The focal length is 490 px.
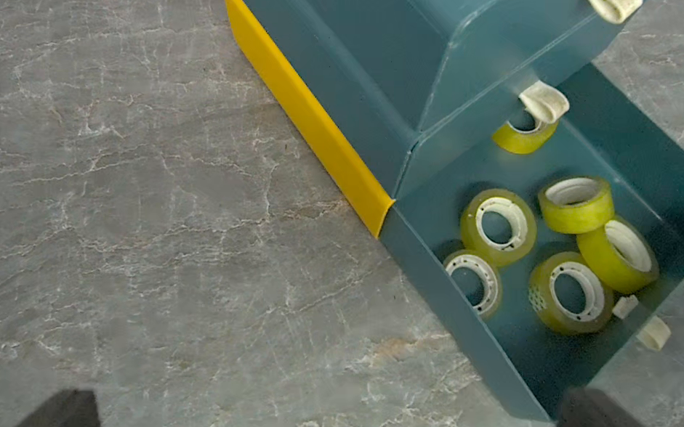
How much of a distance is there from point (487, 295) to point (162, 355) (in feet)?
0.711

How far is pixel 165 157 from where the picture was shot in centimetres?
37.0

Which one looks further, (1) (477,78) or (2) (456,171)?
(2) (456,171)

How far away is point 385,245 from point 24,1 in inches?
14.90

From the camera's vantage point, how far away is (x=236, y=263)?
34.9 centimetres

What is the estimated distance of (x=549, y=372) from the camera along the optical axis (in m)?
0.338

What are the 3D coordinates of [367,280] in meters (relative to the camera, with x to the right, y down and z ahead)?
(0.017, 0.041, 0.351)

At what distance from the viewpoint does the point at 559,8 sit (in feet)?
0.643

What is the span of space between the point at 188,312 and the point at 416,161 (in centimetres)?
18.8

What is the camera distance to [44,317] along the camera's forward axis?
0.331m

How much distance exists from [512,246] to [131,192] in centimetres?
27.7

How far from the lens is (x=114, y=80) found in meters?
0.389

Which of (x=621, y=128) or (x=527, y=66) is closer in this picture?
(x=527, y=66)

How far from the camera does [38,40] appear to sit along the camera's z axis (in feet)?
1.301

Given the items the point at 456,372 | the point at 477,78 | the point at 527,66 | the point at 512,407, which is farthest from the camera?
the point at 456,372

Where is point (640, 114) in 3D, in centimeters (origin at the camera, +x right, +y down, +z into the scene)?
(20.1, -6.5, 33.6)

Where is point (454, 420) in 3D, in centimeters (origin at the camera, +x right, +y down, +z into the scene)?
(6.8, 11.7, 32.8)

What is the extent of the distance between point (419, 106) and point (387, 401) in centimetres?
20.0

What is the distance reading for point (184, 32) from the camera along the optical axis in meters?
0.407

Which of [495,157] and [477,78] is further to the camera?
[495,157]

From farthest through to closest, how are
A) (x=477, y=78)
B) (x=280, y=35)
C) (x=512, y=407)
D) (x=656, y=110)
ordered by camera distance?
(x=656, y=110), (x=512, y=407), (x=280, y=35), (x=477, y=78)

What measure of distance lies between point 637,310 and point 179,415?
0.930ft

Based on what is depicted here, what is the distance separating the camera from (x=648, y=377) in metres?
0.343
